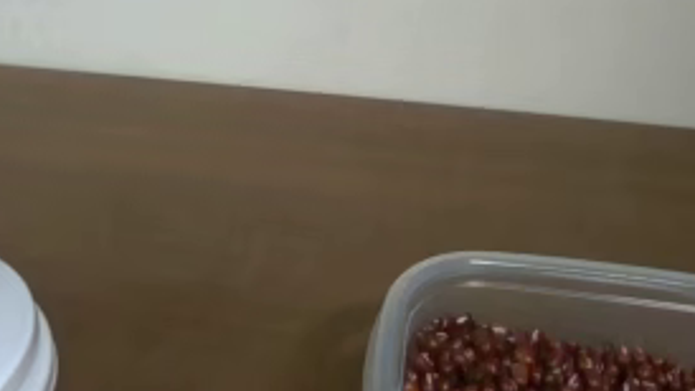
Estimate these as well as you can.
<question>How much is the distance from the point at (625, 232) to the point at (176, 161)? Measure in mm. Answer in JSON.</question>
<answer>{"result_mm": 278}</answer>
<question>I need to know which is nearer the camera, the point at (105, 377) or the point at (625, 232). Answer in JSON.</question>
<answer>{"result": "point at (105, 377)"}</answer>
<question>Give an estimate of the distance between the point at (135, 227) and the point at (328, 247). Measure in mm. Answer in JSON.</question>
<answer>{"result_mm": 109}</answer>
